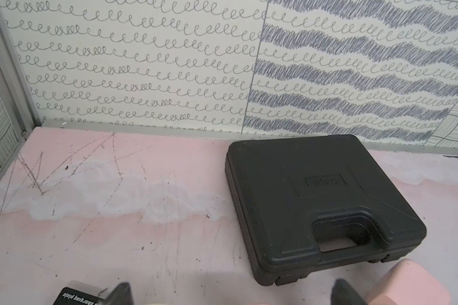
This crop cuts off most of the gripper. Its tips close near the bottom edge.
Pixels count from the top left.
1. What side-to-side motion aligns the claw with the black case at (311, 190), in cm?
right 10.8 cm
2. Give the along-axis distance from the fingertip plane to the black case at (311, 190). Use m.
0.248 m
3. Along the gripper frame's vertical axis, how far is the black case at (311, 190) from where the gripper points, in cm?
down 14.5 cm
